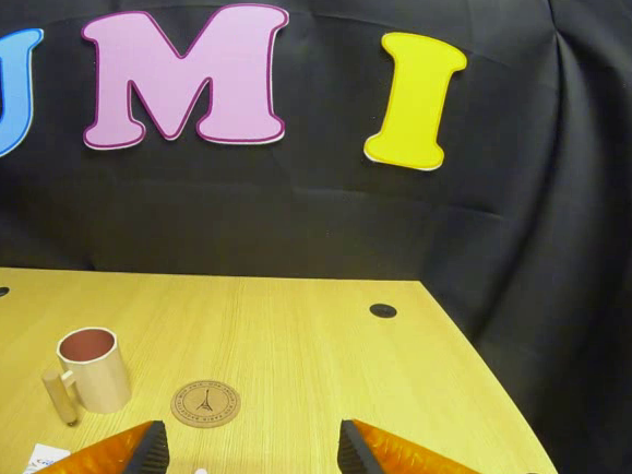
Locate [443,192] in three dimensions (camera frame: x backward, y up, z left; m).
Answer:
(-0.706, 0.109, -0.272)

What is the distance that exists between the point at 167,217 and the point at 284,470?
55.1 centimetres

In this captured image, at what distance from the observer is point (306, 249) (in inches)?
28.78

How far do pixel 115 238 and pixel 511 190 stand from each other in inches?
34.97

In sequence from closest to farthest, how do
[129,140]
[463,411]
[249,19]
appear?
[463,411], [249,19], [129,140]

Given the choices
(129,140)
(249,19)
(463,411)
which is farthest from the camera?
(129,140)

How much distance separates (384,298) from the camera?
68.5cm

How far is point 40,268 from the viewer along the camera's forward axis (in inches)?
26.21

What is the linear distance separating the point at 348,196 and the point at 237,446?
0.529 metres

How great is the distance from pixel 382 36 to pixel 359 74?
104mm

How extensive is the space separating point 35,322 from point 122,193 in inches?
12.93

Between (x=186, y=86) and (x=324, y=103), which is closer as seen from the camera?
(x=186, y=86)

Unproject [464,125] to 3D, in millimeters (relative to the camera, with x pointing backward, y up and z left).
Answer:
(-643, 260, -311)

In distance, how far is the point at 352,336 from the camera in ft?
1.784

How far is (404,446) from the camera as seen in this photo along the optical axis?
11.2cm

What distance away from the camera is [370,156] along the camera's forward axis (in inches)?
25.64

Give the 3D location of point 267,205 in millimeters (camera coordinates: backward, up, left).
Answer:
(-672, 69, 91)

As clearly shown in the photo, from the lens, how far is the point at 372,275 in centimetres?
78.1

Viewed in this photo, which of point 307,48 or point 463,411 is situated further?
point 307,48

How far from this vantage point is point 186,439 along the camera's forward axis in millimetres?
306

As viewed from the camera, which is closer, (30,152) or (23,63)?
(23,63)

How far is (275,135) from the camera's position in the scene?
60.6cm

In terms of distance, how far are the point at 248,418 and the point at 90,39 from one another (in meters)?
0.722
